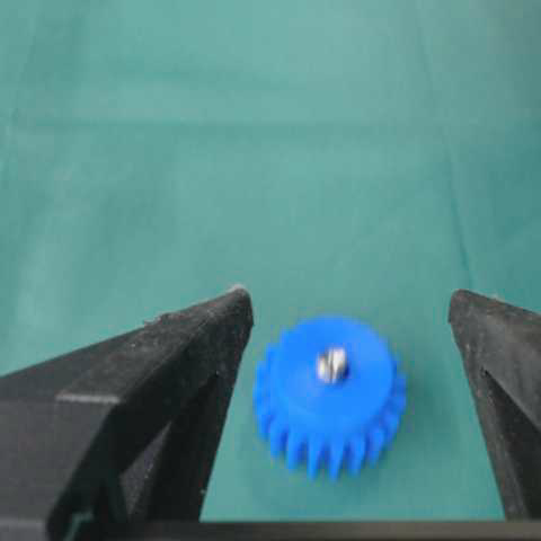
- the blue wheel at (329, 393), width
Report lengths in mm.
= 63
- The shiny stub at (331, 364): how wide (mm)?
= 13
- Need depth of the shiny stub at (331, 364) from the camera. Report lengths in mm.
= 289
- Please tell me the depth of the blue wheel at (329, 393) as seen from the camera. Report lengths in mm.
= 288
